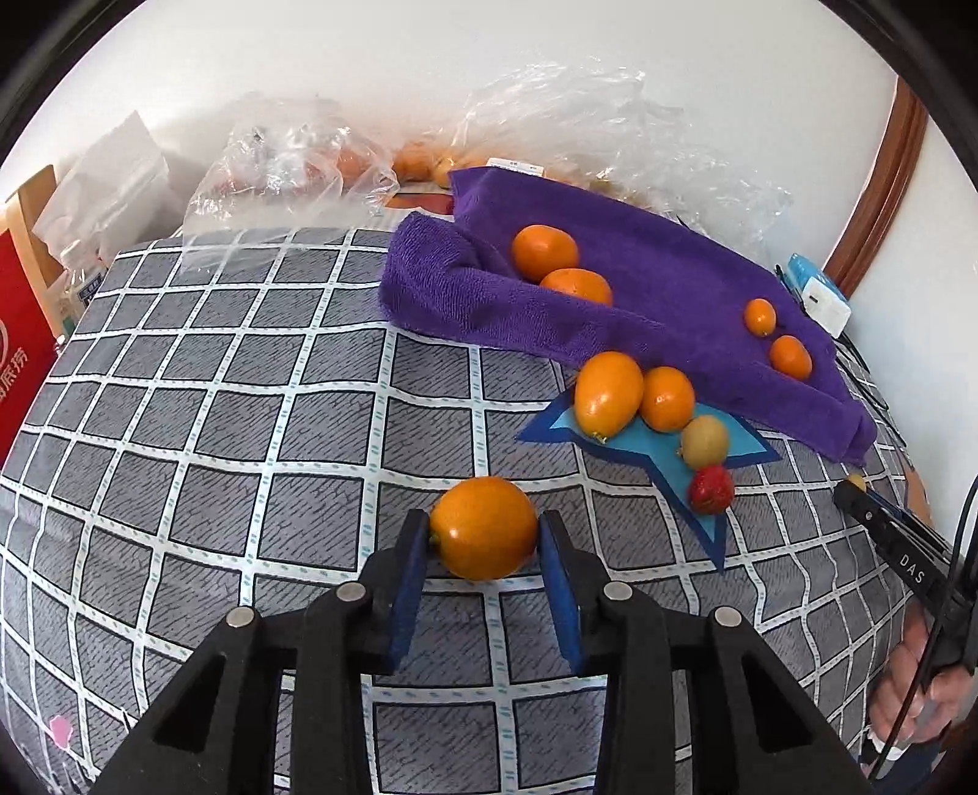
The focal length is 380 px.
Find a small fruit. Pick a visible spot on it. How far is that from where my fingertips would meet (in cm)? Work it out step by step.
Where the fingertips would meet: at (482, 522), depth ≈ 13.1 cm
Small fruit: at (483, 523), depth ≈ 10.7 cm
Ahead = object depth − fingertip depth = 10.7 − 13.1 = -2.4 cm
Right of the fingertips ≈ 0.0 cm
Down from the fingertips ≈ -0.6 cm
Straight-line distance = √(ahead² + right² + down²) = √((-2.4)² + 0.0² + (-0.6)²) = 2.5 cm
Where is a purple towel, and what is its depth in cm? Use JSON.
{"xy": [684, 291], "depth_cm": 27.4}
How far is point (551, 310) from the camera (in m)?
0.165
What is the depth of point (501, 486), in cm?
11.6
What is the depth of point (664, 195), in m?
0.321
